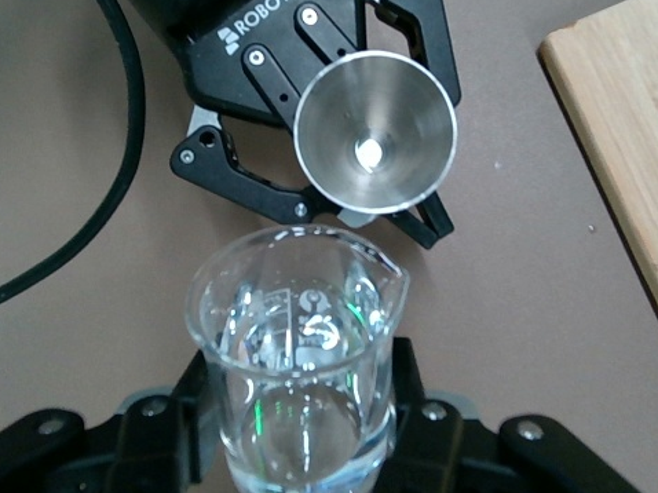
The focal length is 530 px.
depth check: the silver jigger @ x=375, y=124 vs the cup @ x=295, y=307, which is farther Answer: The silver jigger is further.
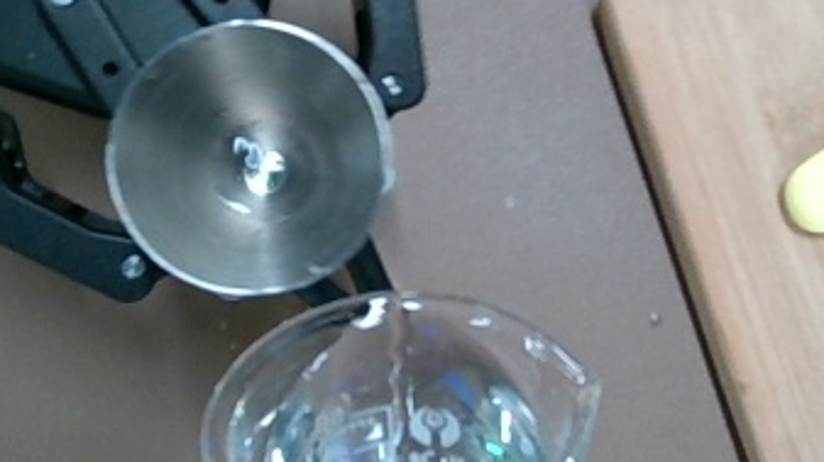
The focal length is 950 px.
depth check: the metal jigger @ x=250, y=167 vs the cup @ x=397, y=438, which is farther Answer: The metal jigger is further.
